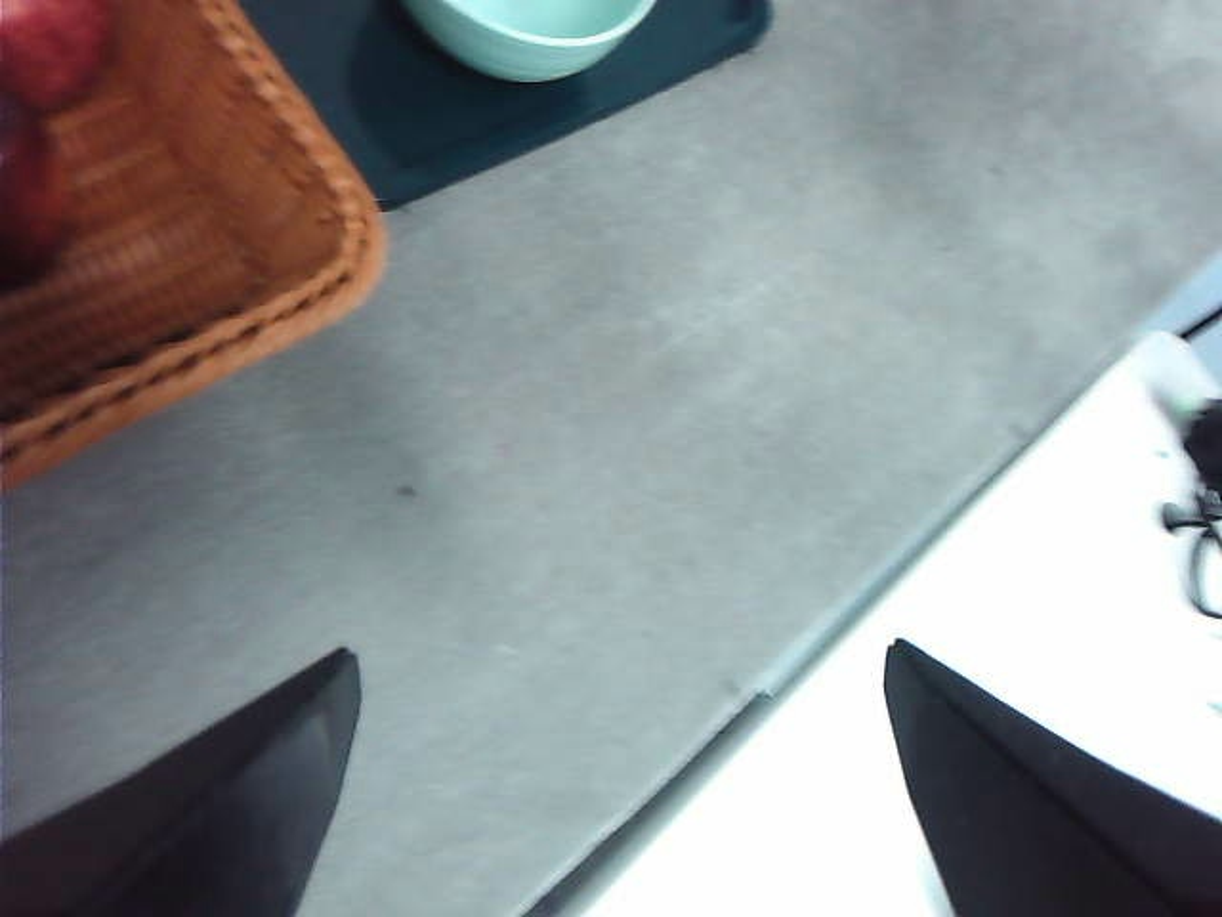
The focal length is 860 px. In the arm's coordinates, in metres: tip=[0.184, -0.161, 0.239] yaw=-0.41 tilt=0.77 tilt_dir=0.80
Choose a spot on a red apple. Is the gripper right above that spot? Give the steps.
Red apple: pixel (31, 180)
Going straight down, the gripper lands at: (438, 740)
Gap right in the image ≈ -0.142 m
Gap up in the image ≈ 0.159 m
Image right, in the arm's axes = (cos(yaw), sin(yaw)) = (cos(-0.41), sin(-0.41)) = (0.917, -0.399)
Image up, in the arm's axes = (-sin(yaw), cos(yaw)) = (0.399, 0.917)
Move = gap right · image right + gap up · image up = -0.142 · (0.917, -0.399) + 0.159 · (0.399, 0.917) = (-0.067, 0.202) m
New position = tip + move = (0.184, -0.161) + (-0.067, 0.202) = (0.117, 0.041) m
Distance to move = √((-0.067)² + 0.202²) = 0.213 m
Lined up (within 0.02 m)? 0.213 ≥ 0.02, so no
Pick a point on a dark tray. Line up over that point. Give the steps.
Dark tray: pixel (417, 119)
Going straight down, the gripper lands at: (438, 740)
Gap right in the image ≈ -0.029 m
Gap up in the image ≈ 0.257 m
Image right, in the arm's axes = (cos(yaw), sin(yaw)) = (cos(-0.41), sin(-0.41)) = (0.917, -0.399)
Image up, in the arm's axes = (-sin(yaw), cos(yaw)) = (0.399, 0.917)
Move = gap right · image right + gap up · image up = -0.029 · (0.917, -0.399) + 0.257 · (0.399, 0.917) = (0.076, 0.247) m
New position = tip + move = (0.184, -0.161) + (0.076, 0.247) = (0.260, 0.086) m
Distance to move = √(0.076² + 0.247²) = 0.258 m
Lined up before moving (within 0.02 m)? 0.258 ≥ 0.02, so no
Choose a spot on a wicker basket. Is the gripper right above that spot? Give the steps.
Wicker basket: pixel (226, 224)
Going straight down, the gripper lands at: (438, 740)
Gap right in the image ≈ -0.094 m
Gap up in the image ≈ 0.184 m
Image right, in the arm's axes = (cos(yaw), sin(yaw)) = (cos(-0.41), sin(-0.41)) = (0.917, -0.399)
Image up, in the arm's axes = (-sin(yaw), cos(yaw)) = (0.399, 0.917)
Move = gap right · image right + gap up · image up = -0.094 · (0.917, -0.399) + 0.184 · (0.399, 0.917) = (-0.013, 0.206) m
New position = tip + move = (0.184, -0.161) + (-0.013, 0.206) = (0.171, 0.045) m
Distance to move = √((-0.013)² + 0.206²) = 0.206 m
Lined up (within 0.02 m)? 0.206 ≥ 0.02, so no
